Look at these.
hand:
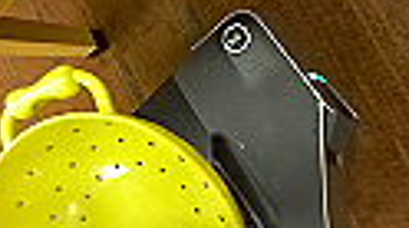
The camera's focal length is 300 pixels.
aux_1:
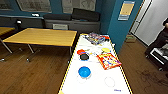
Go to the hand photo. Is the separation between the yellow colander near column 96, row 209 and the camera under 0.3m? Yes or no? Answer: yes
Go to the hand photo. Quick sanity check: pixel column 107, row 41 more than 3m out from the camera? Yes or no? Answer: no
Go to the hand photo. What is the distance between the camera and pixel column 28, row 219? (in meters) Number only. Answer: 0.150
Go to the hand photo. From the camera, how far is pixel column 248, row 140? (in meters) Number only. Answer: 0.610
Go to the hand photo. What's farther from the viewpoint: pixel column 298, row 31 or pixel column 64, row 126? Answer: pixel column 298, row 31
